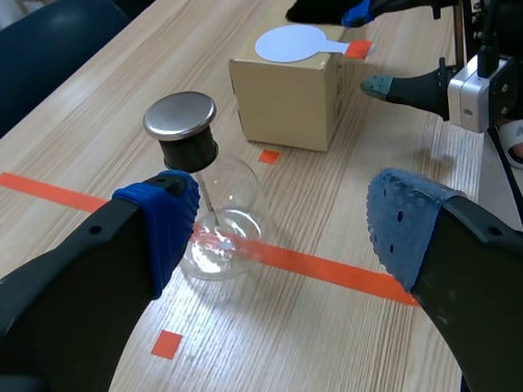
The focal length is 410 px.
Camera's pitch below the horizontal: 49°
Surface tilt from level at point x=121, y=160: 0°
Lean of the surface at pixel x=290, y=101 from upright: 1°
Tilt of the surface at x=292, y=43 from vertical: 89°
